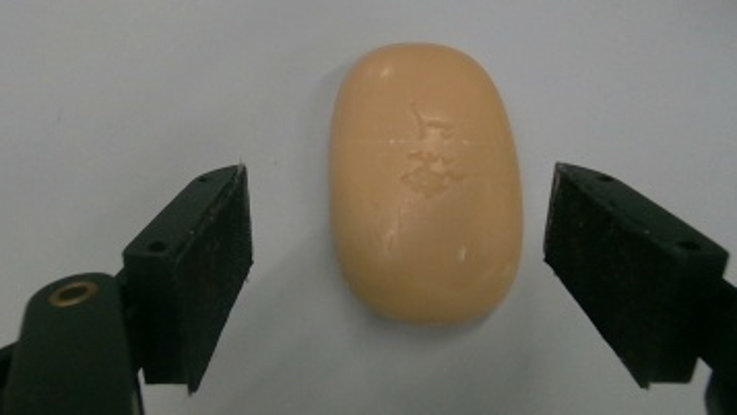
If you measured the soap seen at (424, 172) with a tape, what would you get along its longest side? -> 0.088 m
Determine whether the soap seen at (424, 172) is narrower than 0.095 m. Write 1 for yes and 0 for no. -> 1
